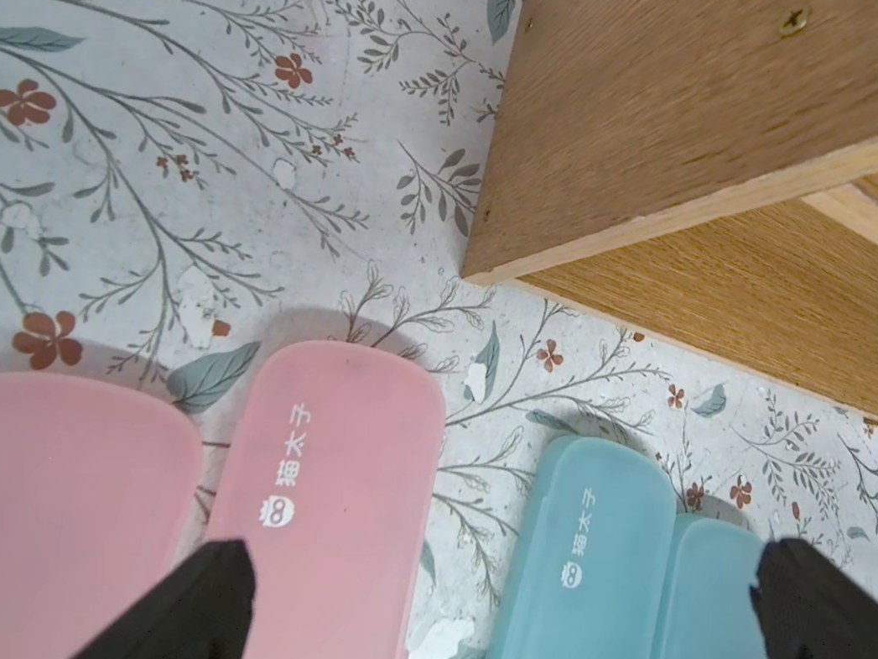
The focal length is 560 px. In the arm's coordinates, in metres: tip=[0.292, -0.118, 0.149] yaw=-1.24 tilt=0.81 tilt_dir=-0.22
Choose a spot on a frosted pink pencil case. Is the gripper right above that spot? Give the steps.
Frosted pink pencil case: pixel (326, 483)
Where the gripper would land: (354, 467)
Error right in the picture ≈ -0.010 m
Error up in the picture ≈ -0.004 m
Picture right, in the arm's axes = (cos(yaw), sin(yaw)) = (cos(-1.24), sin(-1.24)) = (0.325, -0.946)
Picture up, in the arm's axes = (-sin(yaw), cos(yaw)) = (0.946, 0.325)
Move = error right × picture right + error up × picture up = -0.010 × (0.325, -0.946) + (-0.004) × (0.946, 0.325) = (-0.007, 0.008) m
Target = tip + move = (0.292, -0.118) + (-0.007, 0.008) = (0.285, -0.110) m
Length of the move = √((-0.007)² + 0.008²) = 0.011 m
Lined up (within 0.02 m)? 0.011 < 0.02, so yes
